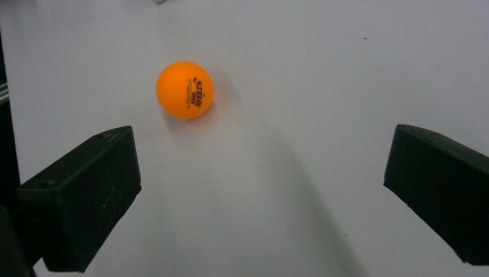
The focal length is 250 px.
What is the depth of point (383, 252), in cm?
14.1
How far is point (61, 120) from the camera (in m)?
0.21
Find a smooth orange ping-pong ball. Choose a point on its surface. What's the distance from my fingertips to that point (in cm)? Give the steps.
Where the fingertips would meet: pixel (263, 153), depth ≈ 11.2 cm
Smooth orange ping-pong ball: pixel (183, 83), depth ≈ 16.0 cm
Ahead = object depth - fingertip depth = 16.0 - 11.2 = 4.8 cm
Right of the fingertips ≈ -4.7 cm
Down from the fingertips ≈ -4.1 cm
Total distance = √(ahead² + right² + down²) = √(4.8² + (-4.7)² + (-4.1)²) = 7.9 cm
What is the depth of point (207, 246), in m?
0.15
